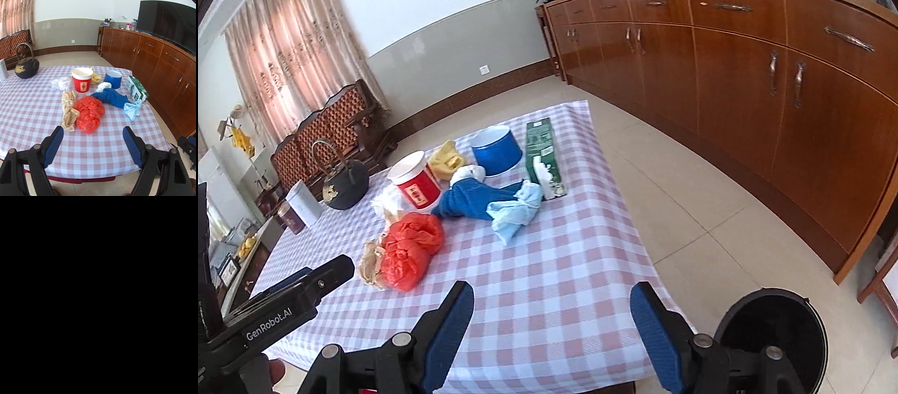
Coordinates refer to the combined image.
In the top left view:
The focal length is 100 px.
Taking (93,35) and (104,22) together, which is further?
(93,35)

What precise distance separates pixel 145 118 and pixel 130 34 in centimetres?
135.2

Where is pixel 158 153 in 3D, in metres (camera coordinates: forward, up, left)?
(0.064, -0.050, -0.057)

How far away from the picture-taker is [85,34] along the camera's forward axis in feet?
7.037

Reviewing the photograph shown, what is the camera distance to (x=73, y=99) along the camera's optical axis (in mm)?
274

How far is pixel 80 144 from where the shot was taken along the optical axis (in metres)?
0.204

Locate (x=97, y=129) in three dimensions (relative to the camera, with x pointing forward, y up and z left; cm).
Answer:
(24.1, -8.4, 0.1)

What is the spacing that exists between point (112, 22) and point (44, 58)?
1.920 metres

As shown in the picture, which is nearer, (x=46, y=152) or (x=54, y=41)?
(x=46, y=152)

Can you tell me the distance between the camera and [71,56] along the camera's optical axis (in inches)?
79.90

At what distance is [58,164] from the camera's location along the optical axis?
15.7 centimetres

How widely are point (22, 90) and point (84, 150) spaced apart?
360mm

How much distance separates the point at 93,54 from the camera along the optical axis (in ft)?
7.584

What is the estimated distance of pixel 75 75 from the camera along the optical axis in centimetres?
28.7

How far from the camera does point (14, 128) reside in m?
0.191

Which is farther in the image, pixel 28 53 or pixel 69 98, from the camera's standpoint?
pixel 28 53

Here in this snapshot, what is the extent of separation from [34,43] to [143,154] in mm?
2782
